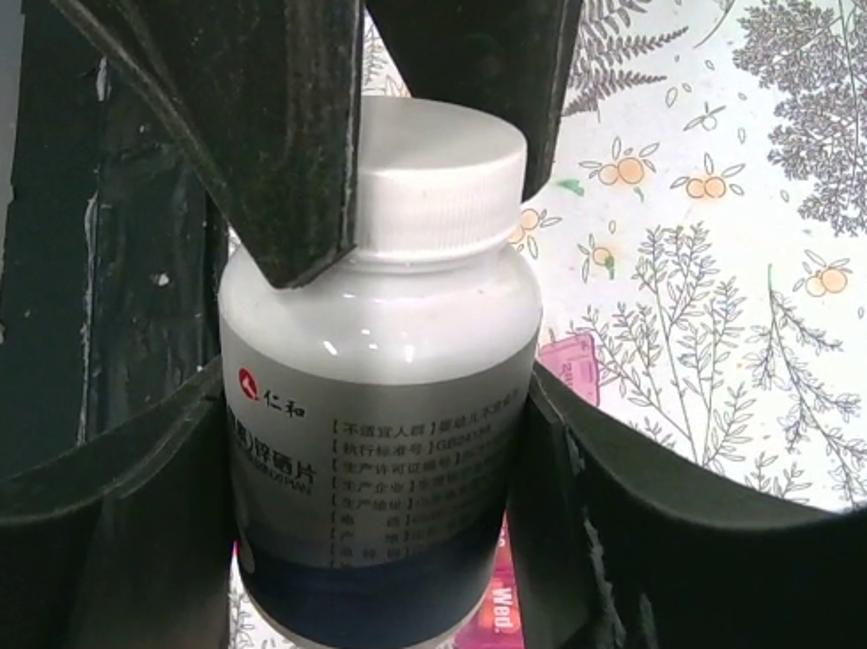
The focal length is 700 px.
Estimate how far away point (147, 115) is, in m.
0.384
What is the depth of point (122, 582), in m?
0.073
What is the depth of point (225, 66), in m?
0.077
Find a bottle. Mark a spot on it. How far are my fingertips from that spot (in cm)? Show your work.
Where the fingertips would meet: pixel (376, 362), depth: about 14.9 cm
Bottle: pixel (375, 379), depth: about 9.0 cm
Ahead = object depth - fingertip depth = 9.0 - 14.9 = -5.9 cm
Right of the fingertips: about 0.0 cm
Down from the fingertips: about -0.5 cm
Straight-line distance = sqrt(ahead^2 + right^2 + down^2) = sqrt((-5.9)^2 + 0.0^2 + (-0.5)^2) = 5.9 cm
